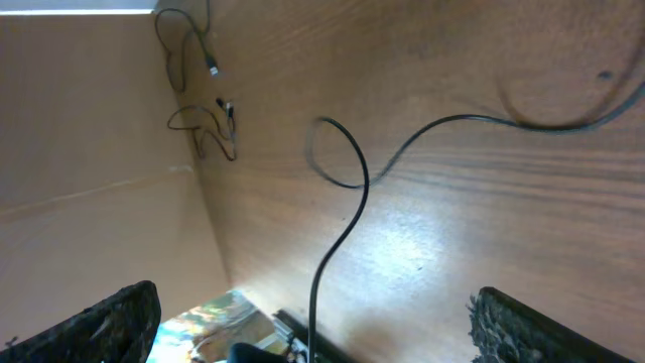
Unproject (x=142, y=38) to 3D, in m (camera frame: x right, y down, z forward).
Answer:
(-0.470, -0.377, 0.860)

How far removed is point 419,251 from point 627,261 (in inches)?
6.54

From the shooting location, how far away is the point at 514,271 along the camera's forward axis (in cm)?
26.5

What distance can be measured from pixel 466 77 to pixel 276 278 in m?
0.560

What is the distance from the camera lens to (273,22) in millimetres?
433

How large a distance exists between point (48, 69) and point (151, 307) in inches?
37.28

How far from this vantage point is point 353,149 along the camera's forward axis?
379 mm

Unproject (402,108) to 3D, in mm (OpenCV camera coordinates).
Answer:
(78, -68, 307)

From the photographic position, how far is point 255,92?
0.527m

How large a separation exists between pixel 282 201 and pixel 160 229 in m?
0.529

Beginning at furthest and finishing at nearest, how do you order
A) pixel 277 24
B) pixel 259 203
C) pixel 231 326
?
pixel 231 326
pixel 259 203
pixel 277 24

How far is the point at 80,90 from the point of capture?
79.8 centimetres

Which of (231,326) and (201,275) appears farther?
(231,326)

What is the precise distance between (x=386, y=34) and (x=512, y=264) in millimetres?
226

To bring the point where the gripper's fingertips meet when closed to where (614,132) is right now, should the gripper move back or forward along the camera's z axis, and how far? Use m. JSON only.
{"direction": "forward", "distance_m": 0.096}

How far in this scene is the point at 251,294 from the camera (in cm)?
86.7

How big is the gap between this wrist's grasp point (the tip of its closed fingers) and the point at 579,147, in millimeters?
207

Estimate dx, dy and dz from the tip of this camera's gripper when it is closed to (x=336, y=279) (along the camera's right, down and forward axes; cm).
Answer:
(2.5, 11.5, 40.2)

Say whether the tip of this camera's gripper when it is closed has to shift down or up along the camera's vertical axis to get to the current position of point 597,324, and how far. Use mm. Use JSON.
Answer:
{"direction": "down", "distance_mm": 65}

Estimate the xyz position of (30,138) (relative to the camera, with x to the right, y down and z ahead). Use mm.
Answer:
(-674, -98, 755)

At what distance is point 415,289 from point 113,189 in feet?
2.664

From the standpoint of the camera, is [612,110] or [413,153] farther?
[413,153]

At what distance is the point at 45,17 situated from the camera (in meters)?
0.757

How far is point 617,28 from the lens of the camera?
0.178 meters

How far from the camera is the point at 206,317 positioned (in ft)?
8.384

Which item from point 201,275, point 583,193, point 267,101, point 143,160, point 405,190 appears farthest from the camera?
point 201,275

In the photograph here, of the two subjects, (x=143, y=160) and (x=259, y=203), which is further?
(x=143, y=160)
